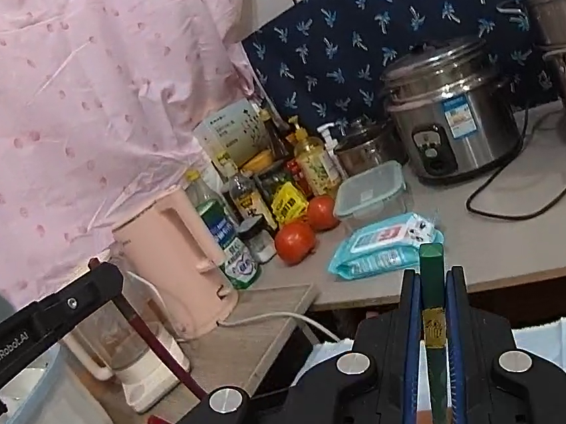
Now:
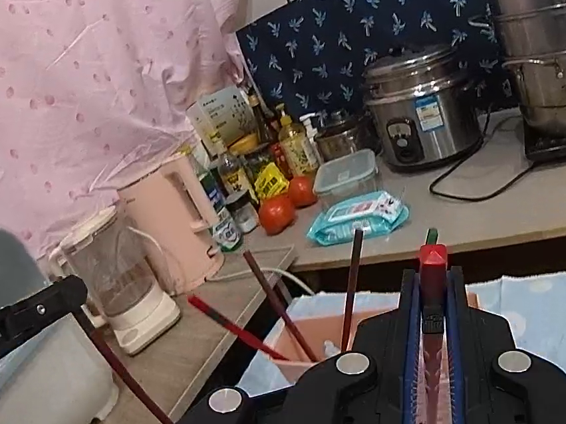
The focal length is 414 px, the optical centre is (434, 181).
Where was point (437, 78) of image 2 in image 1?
[465, 76]
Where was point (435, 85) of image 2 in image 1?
[465, 84]
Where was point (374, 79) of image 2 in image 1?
[394, 82]
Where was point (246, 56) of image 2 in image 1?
[254, 66]
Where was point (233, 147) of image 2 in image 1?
[246, 166]
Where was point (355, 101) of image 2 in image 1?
[376, 107]
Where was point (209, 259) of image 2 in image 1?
[220, 300]
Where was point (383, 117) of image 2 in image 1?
[407, 125]
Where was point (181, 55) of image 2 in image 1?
[182, 72]
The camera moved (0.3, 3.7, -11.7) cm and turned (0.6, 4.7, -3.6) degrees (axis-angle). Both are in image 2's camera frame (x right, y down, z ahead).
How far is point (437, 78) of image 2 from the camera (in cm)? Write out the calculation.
In image 1: (465, 76)
Lens distortion: small
Without the rotation = (465, 76) rotated by (-0.6, -4.7, 3.6) degrees = (437, 82)
Shift in y = 82 - 78 = 4 px, too small to triangulate
Depth ~ 88.7 cm
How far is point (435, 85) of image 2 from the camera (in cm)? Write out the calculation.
In image 1: (465, 84)
Lens distortion: small
Without the rotation = (465, 84) rotated by (-0.6, -4.7, 3.6) degrees = (437, 90)
Shift in y = 90 - 85 = 5 px, too small to triangulate
Depth ~ 87.9 cm
